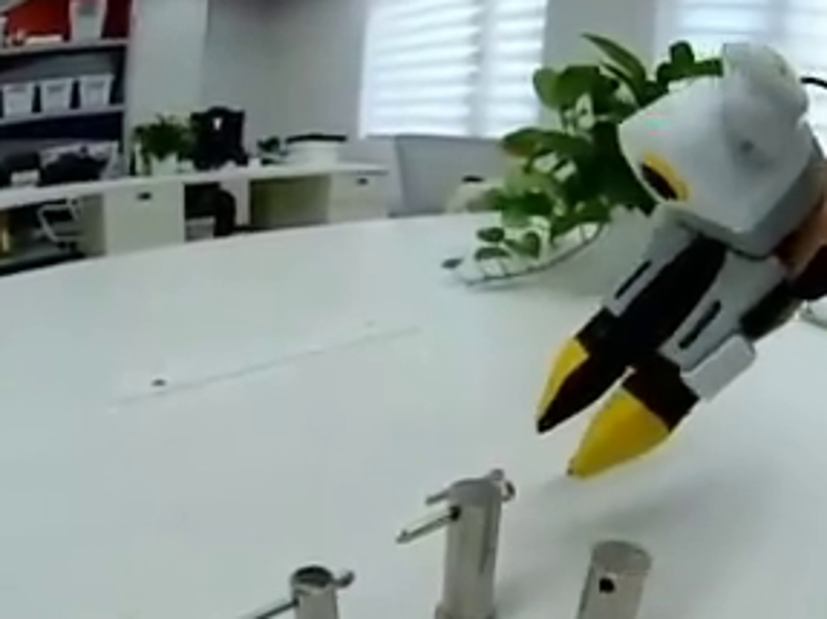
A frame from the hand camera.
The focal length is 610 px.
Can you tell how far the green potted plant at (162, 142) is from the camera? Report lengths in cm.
307.3 centimeters.
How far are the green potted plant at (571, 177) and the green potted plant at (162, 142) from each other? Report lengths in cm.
319.7 centimeters.
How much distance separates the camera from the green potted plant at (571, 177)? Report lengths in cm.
80.4 centimeters.
